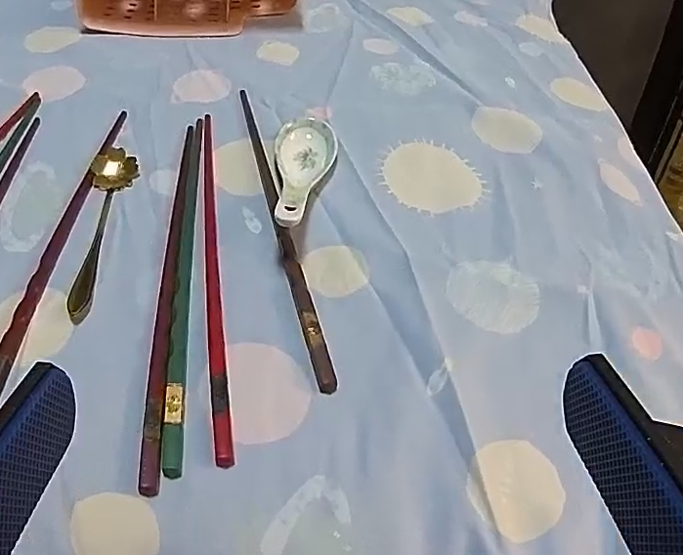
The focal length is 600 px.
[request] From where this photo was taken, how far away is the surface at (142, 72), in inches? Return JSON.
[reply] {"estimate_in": 16.2}
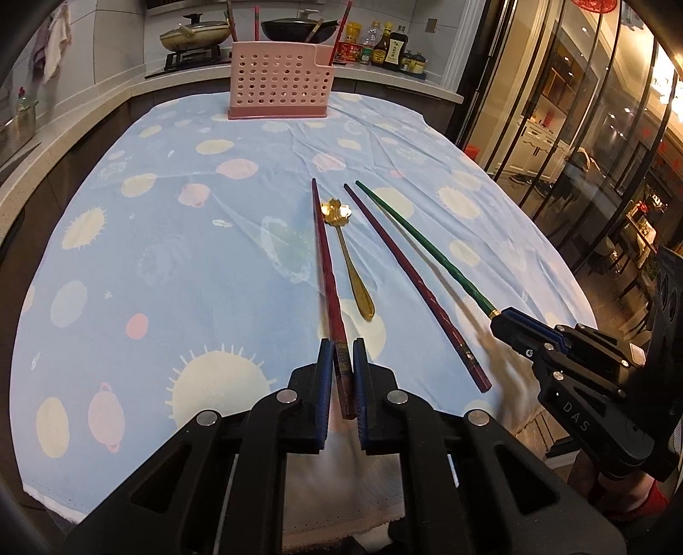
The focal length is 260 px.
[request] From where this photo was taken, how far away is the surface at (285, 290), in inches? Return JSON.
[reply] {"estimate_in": 7.0}
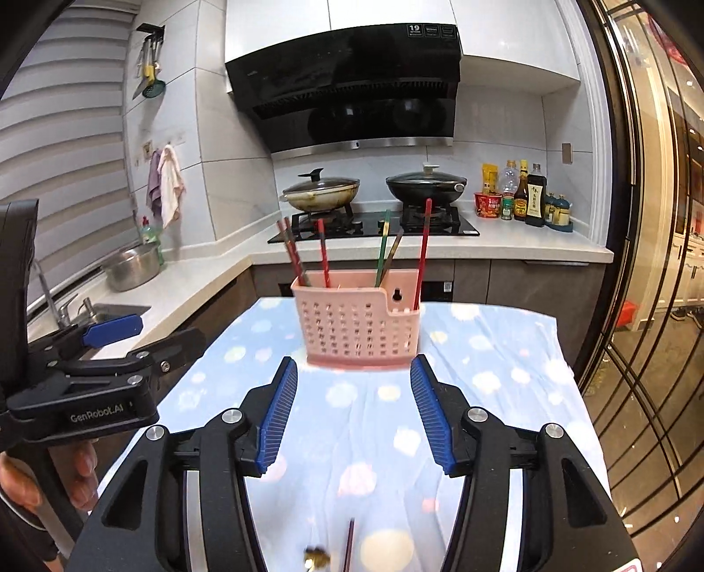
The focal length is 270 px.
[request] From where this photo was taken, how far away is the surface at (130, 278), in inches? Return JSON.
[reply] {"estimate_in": 28.8}
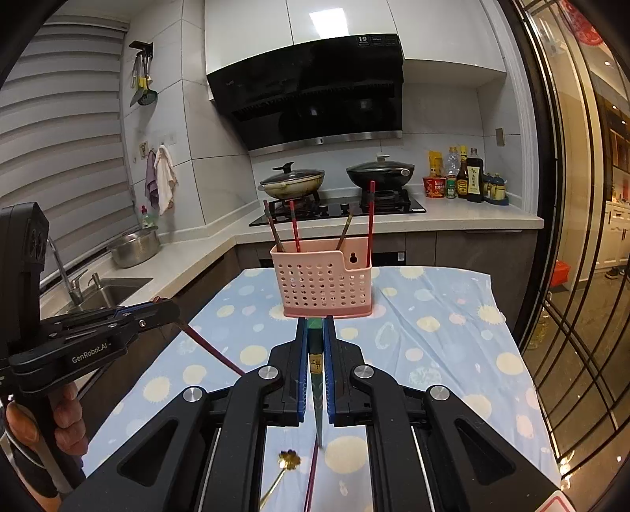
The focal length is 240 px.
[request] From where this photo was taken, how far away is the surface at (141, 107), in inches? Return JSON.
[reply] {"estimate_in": 30.8}
